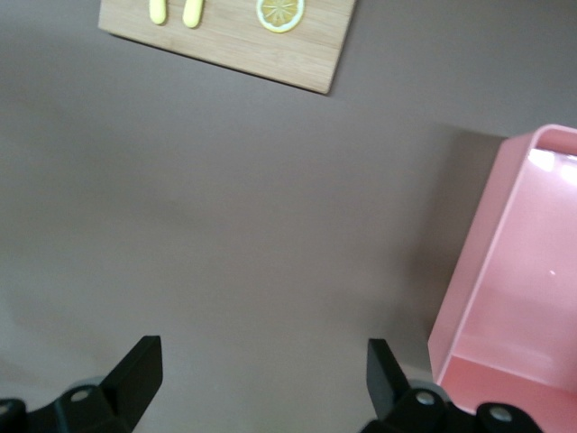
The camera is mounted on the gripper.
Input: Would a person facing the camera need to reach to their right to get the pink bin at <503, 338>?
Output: No.
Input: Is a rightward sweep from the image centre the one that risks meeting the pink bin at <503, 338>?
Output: Yes.
